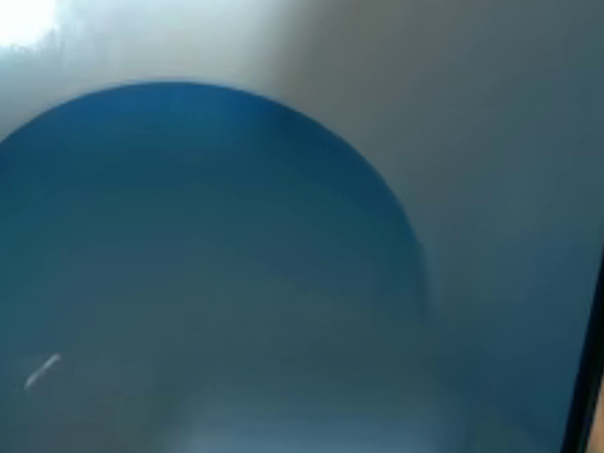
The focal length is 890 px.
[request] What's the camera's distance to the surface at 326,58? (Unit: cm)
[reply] Roughly 7.2 centimeters
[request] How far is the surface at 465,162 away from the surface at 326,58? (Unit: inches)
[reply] Roughly 0.6 inches
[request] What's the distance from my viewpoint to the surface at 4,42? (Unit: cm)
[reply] Roughly 6.9 centimeters
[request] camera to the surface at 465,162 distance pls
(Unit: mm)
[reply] Roughly 76 millimeters
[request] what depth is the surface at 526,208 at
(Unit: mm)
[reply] Roughly 79 millimeters
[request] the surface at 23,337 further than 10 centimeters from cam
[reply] Nope
